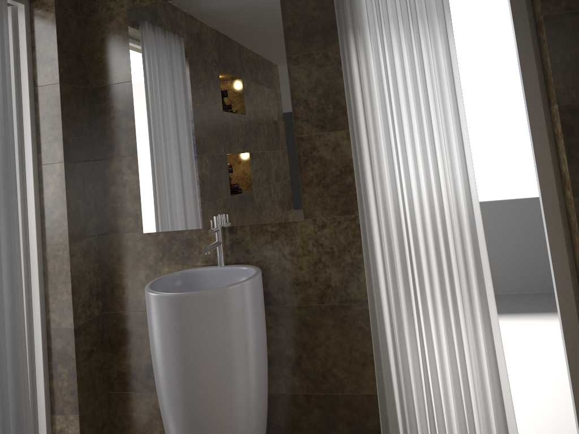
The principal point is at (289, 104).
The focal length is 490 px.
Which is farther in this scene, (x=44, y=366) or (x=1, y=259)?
(x=44, y=366)

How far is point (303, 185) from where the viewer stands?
6.92 feet

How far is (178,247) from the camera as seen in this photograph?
7.31ft

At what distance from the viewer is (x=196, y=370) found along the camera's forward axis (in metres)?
1.71

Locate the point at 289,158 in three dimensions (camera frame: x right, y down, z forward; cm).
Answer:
(0, 23, 213)

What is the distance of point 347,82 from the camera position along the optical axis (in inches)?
81.1

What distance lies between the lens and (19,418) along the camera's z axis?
5.59ft

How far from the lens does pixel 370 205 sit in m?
2.02

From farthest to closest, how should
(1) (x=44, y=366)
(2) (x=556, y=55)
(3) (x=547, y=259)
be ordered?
(3) (x=547, y=259), (1) (x=44, y=366), (2) (x=556, y=55)

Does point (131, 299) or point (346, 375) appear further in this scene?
point (131, 299)

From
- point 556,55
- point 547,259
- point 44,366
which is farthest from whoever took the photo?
point 547,259

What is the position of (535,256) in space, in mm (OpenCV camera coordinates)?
(2109, 1299, 4185)

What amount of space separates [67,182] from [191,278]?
2.30 ft

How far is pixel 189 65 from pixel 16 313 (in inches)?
46.7

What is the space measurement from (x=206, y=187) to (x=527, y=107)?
4.64 ft

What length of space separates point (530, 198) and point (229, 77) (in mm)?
3236

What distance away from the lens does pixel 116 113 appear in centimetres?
236

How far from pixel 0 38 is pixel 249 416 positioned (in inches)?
66.2

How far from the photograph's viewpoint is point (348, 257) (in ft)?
6.69

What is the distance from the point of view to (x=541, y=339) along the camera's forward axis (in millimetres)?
3216

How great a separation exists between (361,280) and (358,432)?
1.97 feet

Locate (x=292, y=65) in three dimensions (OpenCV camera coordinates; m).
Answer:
(0.01, -0.17, 2.16)

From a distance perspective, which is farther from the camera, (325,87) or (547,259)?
(547,259)
